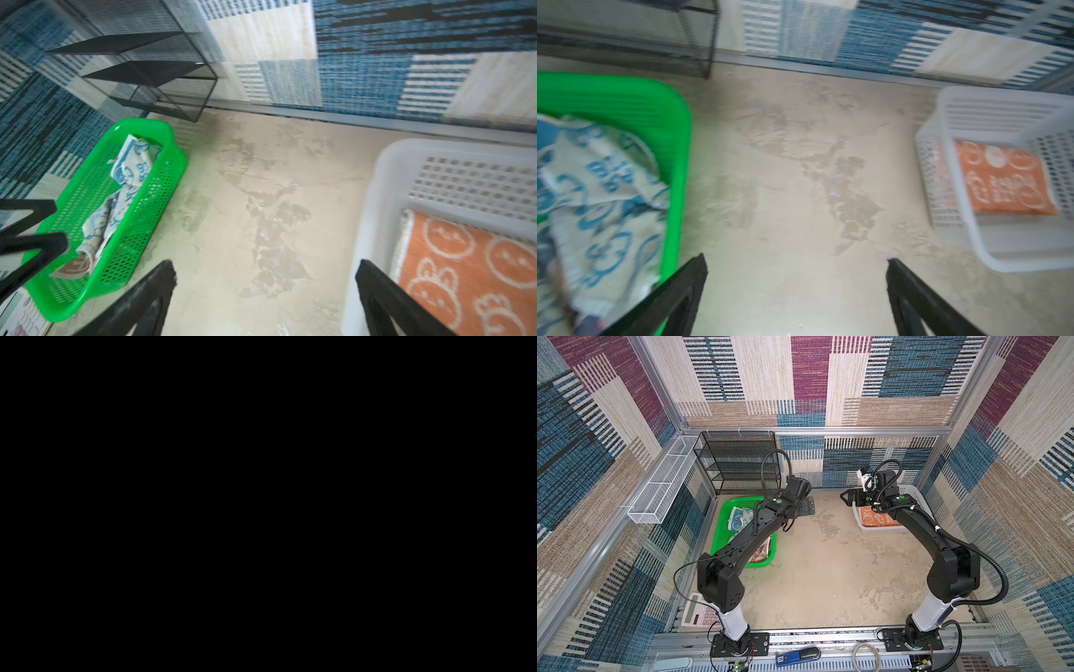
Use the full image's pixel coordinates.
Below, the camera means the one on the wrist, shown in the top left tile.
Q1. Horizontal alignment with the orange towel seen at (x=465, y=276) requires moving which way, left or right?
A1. Right

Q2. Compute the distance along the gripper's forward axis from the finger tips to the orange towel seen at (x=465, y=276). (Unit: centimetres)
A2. Around 7.4 cm

